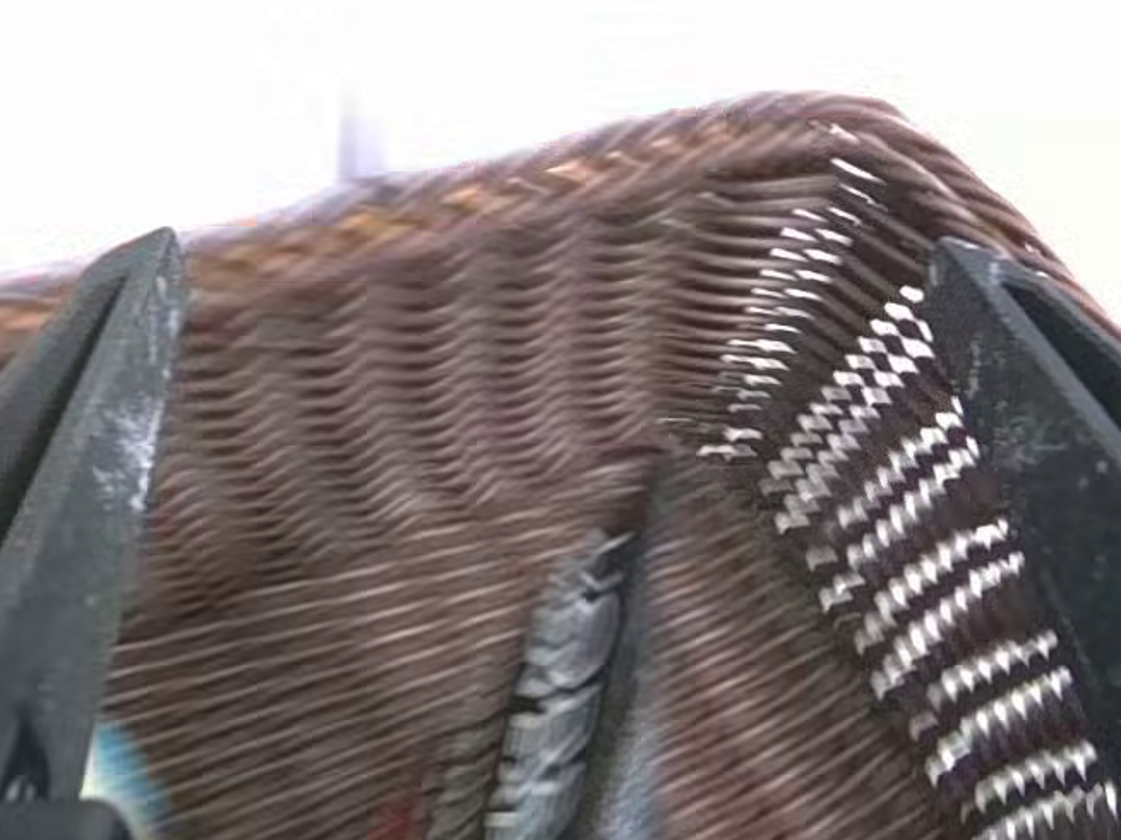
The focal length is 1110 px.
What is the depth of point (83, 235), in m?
0.201
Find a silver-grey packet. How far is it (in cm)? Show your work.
Pixel: (564, 691)
Edges: (511, 701), (597, 722)
Size in pixels = √((597 - 511)² + (722 - 701)²) = 89 px
Physical size ≈ 2.1 cm
Depth = focal length · physical size / size in pixels = 1110 · 2.1 / 89 = 26.2 cm
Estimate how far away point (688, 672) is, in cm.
26.6
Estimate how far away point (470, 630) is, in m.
0.269
